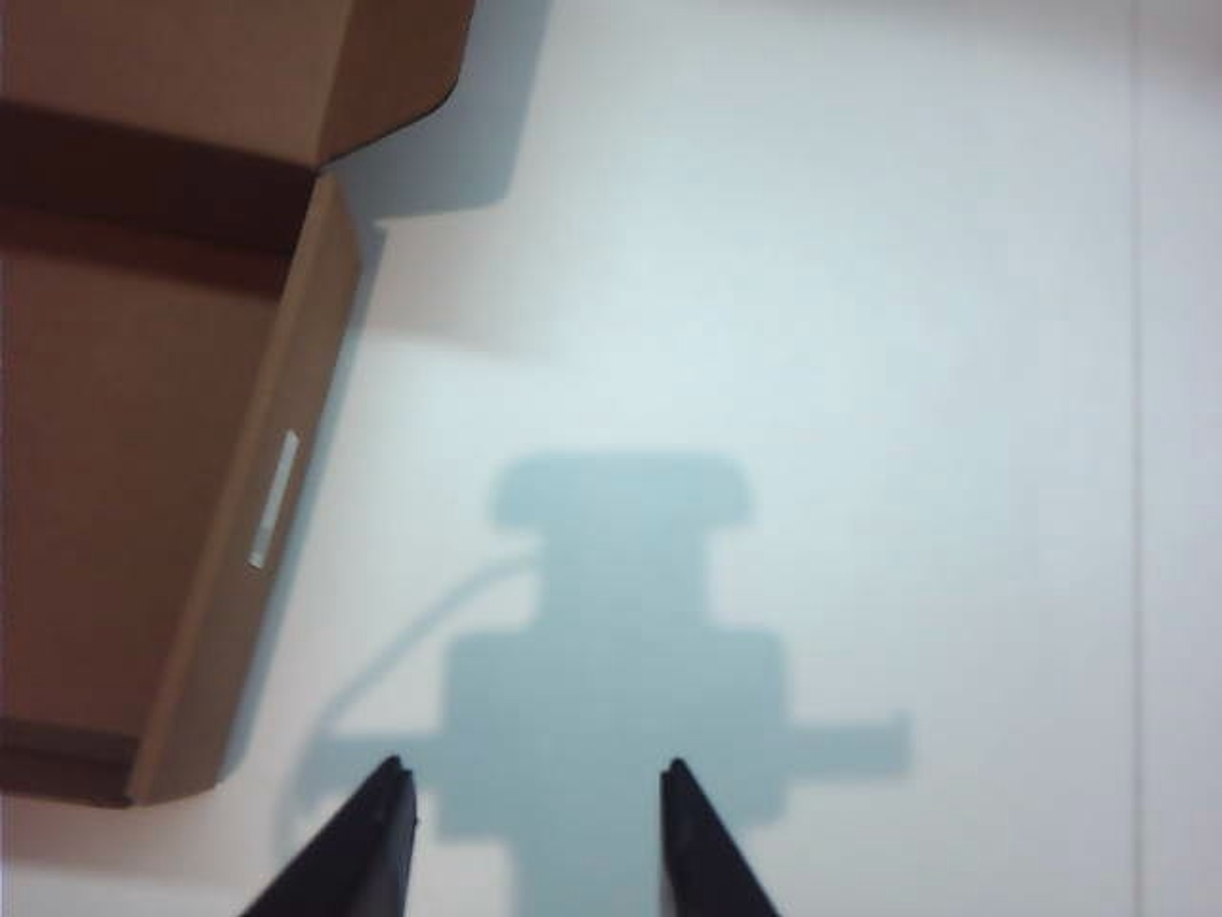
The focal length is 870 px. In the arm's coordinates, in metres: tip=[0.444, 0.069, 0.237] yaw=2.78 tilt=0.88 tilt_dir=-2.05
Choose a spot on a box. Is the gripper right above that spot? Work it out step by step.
Box: pixel (174, 480)
Going straight down, the gripper lands at: (514, 758)
Gap right in the picture ~ -0.122 m
Gap up in the picture ~ 0.088 m
Picture right, in the arm's axes = (cos(yaw), sin(yaw)) = (cos(2.78), sin(2.78)) = (-0.935, 0.354)
Picture up, in the arm's axes = (-sin(yaw), cos(yaw)) = (-0.354, -0.935)
Move = gap right * picture right + gap up * picture up = -0.122 * (-0.935, 0.354) + 0.088 * (-0.354, -0.935) = (0.083, -0.125) m
New position = tip + move = (0.444, 0.069) + (0.083, -0.125) = (0.527, -0.056) m
Distance to move = sqrt(0.083**2 + (-0.125)**2) = 0.150 m
Lined up (within 0.02 m)? 0.150 >= 0.02, so no
